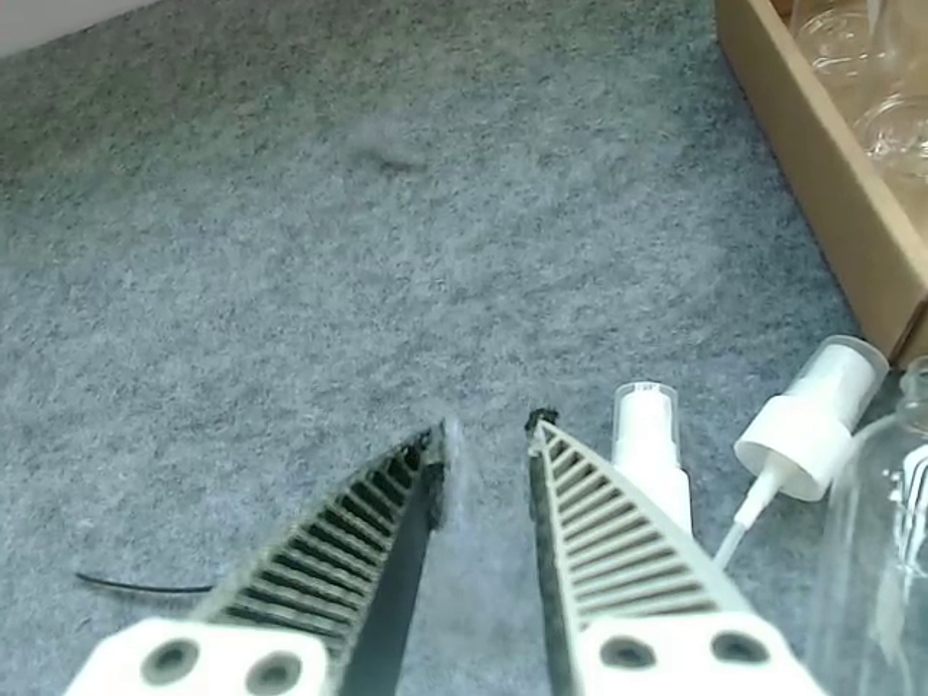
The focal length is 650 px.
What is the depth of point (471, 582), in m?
0.187
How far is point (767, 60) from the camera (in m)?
0.202
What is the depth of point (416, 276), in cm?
24.4
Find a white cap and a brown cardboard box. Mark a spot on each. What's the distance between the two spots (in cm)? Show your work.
White cap: pixel (793, 445), depth ≈ 15.9 cm
Brown cardboard box: pixel (875, 247), depth ≈ 16.3 cm
Gap in the image plane ≈ 5.4 cm
Depth gap = 16.3 - 15.9 = 0.4 cm
Distance = √(gap in the image plane² + depth gap²) = √(5.4² + 0.4²) = 5.4 cm
